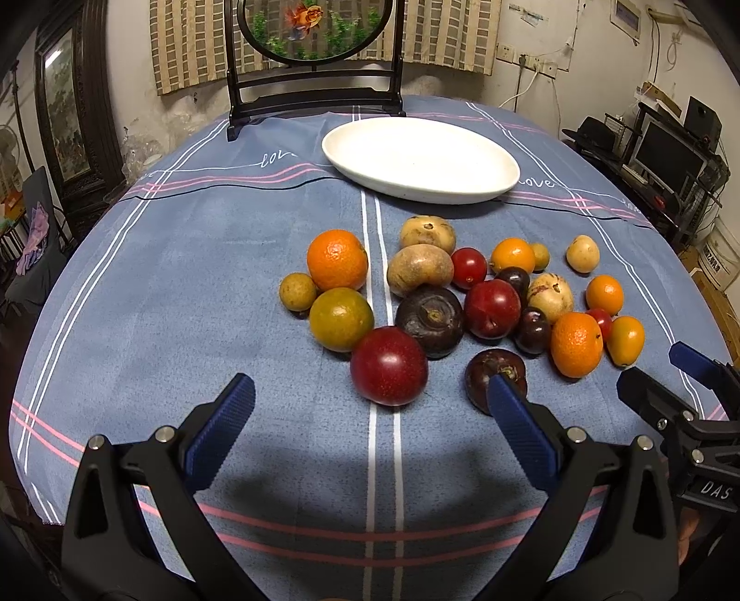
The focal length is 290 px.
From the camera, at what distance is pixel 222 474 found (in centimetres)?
11.5

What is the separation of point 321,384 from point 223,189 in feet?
0.878

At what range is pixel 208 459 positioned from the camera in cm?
6.4

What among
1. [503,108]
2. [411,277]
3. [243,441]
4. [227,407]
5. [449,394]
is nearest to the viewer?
[227,407]

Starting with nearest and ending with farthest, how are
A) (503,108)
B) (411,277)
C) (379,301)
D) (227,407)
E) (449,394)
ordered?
1. (227,407)
2. (449,394)
3. (411,277)
4. (379,301)
5. (503,108)

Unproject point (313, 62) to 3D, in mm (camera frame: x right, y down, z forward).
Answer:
(-112, -460, 421)

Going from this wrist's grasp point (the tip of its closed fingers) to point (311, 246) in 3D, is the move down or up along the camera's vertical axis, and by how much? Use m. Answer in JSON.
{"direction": "up", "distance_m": 0.066}

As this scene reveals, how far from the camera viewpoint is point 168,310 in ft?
0.609

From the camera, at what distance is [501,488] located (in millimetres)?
113

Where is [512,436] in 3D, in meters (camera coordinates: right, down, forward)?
(0.050, 0.050, 0.081)

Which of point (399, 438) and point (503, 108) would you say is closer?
point (399, 438)

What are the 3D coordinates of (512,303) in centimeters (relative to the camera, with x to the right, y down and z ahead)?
(8.8, 0.6, 16.0)

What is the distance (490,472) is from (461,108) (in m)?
0.725

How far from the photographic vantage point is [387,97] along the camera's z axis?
496 mm

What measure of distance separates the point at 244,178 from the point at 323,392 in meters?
0.292

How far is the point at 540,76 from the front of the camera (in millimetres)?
854

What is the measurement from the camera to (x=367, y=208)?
0.266 m

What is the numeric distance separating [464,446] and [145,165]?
4.885ft

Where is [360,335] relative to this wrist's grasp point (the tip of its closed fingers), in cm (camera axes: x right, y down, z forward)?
(-0.5, -1.2, 2.2)

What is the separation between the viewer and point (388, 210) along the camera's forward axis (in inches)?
10.45

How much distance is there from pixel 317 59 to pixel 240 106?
188mm

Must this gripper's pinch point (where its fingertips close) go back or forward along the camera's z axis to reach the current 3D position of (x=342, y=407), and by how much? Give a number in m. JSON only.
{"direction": "forward", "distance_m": 0.019}

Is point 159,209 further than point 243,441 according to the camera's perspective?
Yes

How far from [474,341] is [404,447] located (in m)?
0.085

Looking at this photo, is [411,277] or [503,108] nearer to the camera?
[411,277]

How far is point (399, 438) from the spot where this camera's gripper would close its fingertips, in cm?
4.6

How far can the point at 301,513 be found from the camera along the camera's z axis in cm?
10.5
